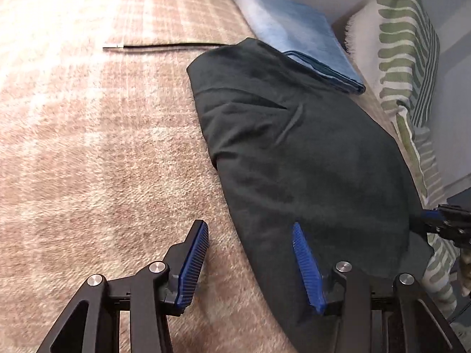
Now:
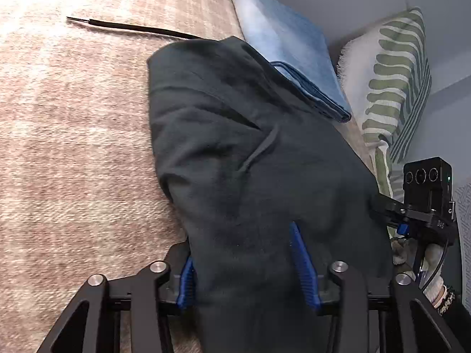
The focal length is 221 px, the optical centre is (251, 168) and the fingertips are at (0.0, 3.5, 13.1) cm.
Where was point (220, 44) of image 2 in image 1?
[241, 46]
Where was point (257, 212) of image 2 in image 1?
[295, 171]
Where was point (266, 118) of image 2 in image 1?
[291, 100]
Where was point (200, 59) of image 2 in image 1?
[229, 62]
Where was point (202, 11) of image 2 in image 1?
[213, 19]
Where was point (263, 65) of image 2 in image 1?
[278, 57]
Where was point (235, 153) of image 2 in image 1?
[270, 130]
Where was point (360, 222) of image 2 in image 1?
[382, 177]
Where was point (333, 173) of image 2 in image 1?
[356, 136]
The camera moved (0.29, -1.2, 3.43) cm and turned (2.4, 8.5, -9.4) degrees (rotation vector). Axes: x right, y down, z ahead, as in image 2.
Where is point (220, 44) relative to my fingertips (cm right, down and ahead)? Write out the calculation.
Match in image 1: (241, 46)
Lens distortion: too large to triangulate
Depth by eye ≈ 13.7 cm
Right of the camera ≈ -2.2 cm
Down from the camera ≈ -8.7 cm
From the fingertips = (right, down, depth) - fingertips = (-2.2, -8.7, 13.7) - (0.0, 3.5, 13.1) = (-2.2, -12.2, 0.6) cm
Would the fingertips close on that exact spot? no
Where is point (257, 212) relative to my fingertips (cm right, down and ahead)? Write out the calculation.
Match in image 1: (295, 171)
Lens distortion: small
With the camera's turn undone = (295, 171) rotated by (-2.4, -8.5, 9.4) degrees = (260, 184)
Disparity in y = 184 - 212 = -28 px
Pixels from centre = 184 - 168 = 16 px
Depth = (focal length · move down - pixels from centre · move ahead) / disparity = (221 · (-1.2) - 16 · 3.43) / (-28) = (-265.2 - 54.88) / (-28) = -320.08 / (-28) = 11.4 cm
Right of the camera = (x - centre x) · depth / focal length = (257 - 251) · 11.4 / 221 = 0.3 cm
Down from the camera = (y - centre y) · depth / focal length = (212 - 168) · 11.4 / 221 = 2.3 cm
From the fingertips = (right, down, depth) - fingertips = (0.3, 2.3, 11.4) - (0.0, 3.5, 13.1) = (0.3, -1.2, -1.7) cm
Would the fingertips close on that exact spot? maybe
